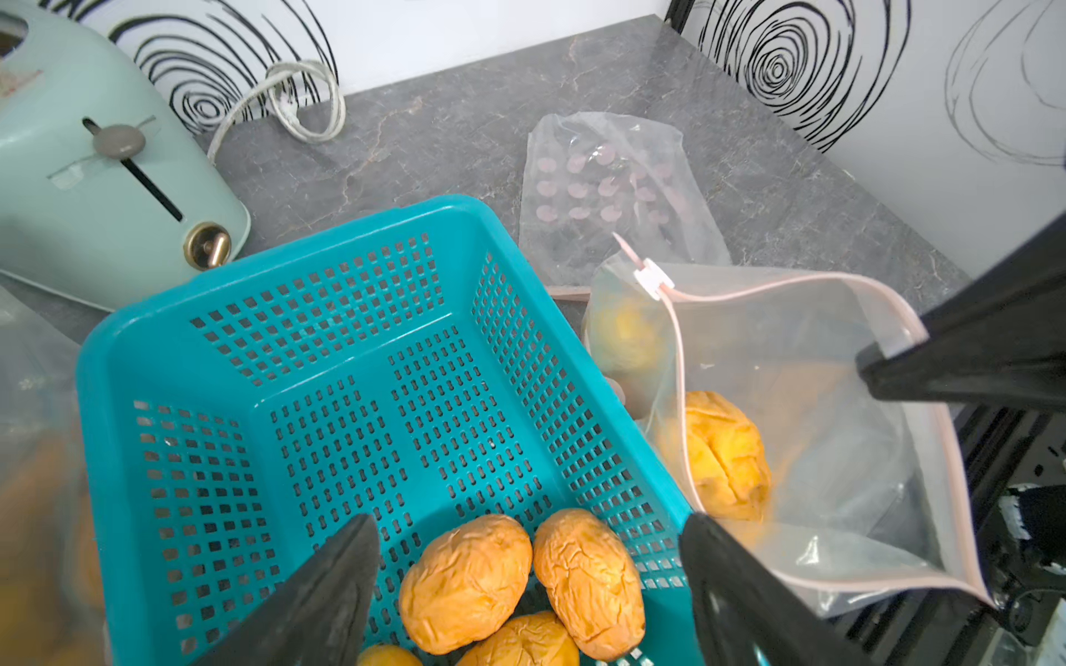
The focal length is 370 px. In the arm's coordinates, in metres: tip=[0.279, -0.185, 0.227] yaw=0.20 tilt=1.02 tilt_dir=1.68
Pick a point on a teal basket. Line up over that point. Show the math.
Teal basket: pixel (368, 371)
Going straight down, the gripper lands at: (495, 564)
Error right in the picture ≈ -0.116 m
Error up in the picture ≈ 0.140 m
Picture right, in the arm's axes = (cos(yaw), sin(yaw)) = (cos(0.20), sin(0.20)) = (0.980, 0.199)
Picture up, in the arm's axes = (-sin(yaw), cos(yaw)) = (-0.199, 0.980)
Move = error right * picture right + error up * picture up = -0.116 * (0.980, 0.199) + 0.140 * (-0.199, 0.980) = (-0.142, 0.114) m
Target = tip + move = (0.279, -0.185) + (-0.142, 0.114) = (0.137, -0.071) m
Distance to move = sqrt((-0.142)^2 + 0.114^2) = 0.182 m
Lined up before moving (within 0.02 m)? 0.182 >= 0.02, so no
